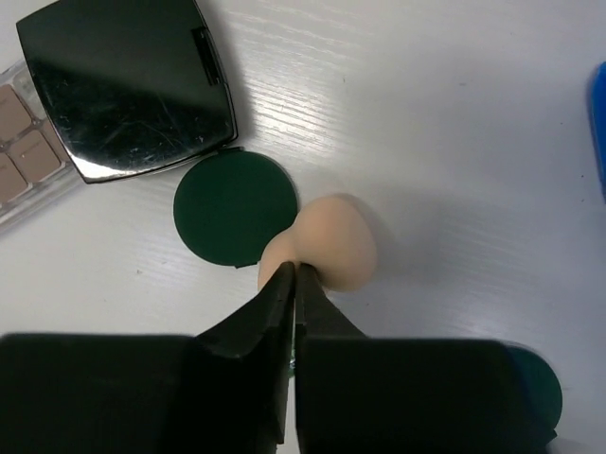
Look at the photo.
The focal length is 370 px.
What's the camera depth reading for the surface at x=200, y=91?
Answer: approx. 13.7 centimeters
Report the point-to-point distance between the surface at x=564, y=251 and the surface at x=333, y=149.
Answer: approx. 10.7 centimeters
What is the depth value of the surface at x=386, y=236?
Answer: approx. 16.3 centimeters
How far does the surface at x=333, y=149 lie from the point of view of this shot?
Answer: approx. 15.6 centimeters
